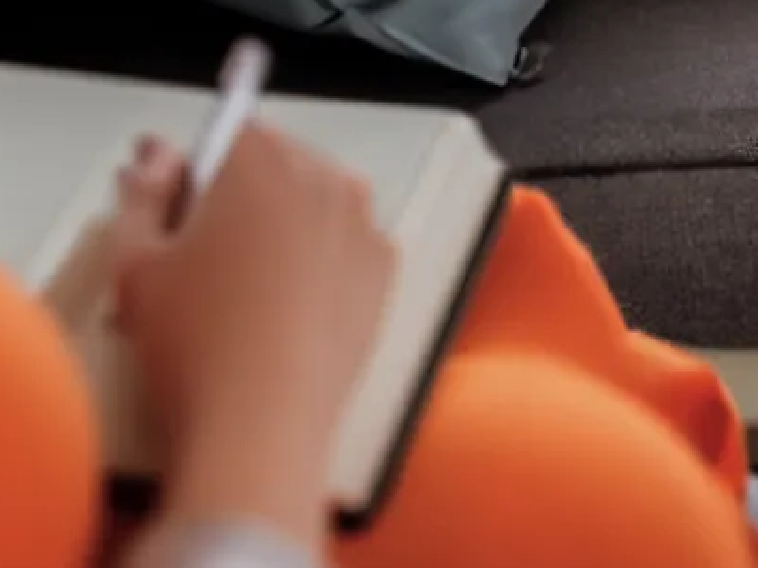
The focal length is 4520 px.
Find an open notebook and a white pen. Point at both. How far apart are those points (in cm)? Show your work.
Open notebook: at (64, 181), depth ~ 168.5 cm
White pen: at (226, 117), depth ~ 161.3 cm
Offset in the image plane ~ 6.5 cm
Depth offset = 168.5 - 161.3 = 7.2 cm
Distance = sqrt(offset in the image plane**2 + depth offset**2) = sqrt(6.5**2 + 7.2**2) = 9.7 cm
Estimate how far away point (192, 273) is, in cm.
153.9
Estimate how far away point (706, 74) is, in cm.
255.5
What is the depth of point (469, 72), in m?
2.579
